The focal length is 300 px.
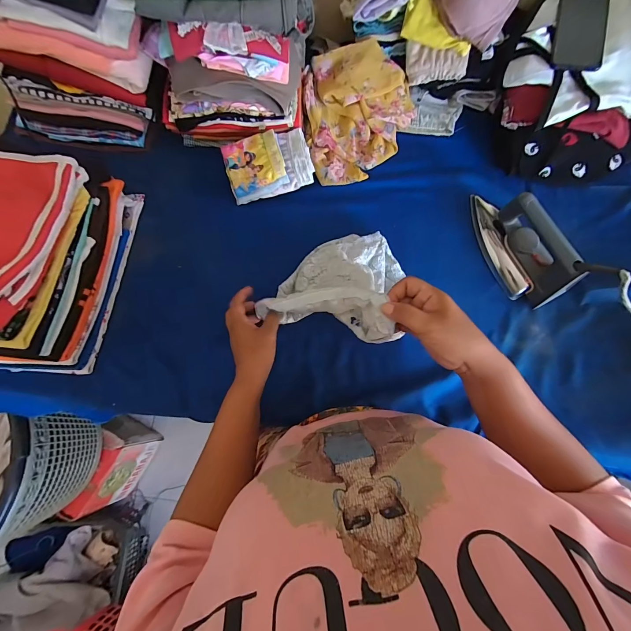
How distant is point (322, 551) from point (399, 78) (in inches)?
28.72

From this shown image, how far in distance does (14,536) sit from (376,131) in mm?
1569

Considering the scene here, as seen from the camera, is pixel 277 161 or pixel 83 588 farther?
pixel 83 588

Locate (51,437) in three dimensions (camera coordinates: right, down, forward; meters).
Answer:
(-0.649, 0.301, 0.746)

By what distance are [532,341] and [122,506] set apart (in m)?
1.454

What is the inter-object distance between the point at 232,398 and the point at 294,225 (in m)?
0.375

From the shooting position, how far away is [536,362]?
1.663 ft

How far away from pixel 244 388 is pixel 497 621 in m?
0.307

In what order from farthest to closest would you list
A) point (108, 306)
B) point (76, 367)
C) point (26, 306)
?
point (108, 306)
point (76, 367)
point (26, 306)

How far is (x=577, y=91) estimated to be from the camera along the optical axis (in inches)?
20.23

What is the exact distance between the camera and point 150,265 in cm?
53.4

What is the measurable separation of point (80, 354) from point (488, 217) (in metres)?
0.734

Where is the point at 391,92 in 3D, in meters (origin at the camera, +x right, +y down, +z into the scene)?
(0.147, -0.430, 0.587)

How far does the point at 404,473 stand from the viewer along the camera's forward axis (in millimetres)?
219

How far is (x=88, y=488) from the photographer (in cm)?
93.9

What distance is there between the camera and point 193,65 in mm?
483

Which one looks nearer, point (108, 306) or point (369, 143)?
point (108, 306)

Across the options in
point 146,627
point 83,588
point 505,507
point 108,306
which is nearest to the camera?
point 505,507

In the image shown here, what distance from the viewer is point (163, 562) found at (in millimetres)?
289

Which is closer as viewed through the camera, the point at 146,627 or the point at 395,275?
the point at 146,627

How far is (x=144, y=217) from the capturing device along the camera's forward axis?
0.566m

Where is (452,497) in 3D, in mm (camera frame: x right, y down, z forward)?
(88, 117, 195)

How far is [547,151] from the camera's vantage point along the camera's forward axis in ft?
1.840
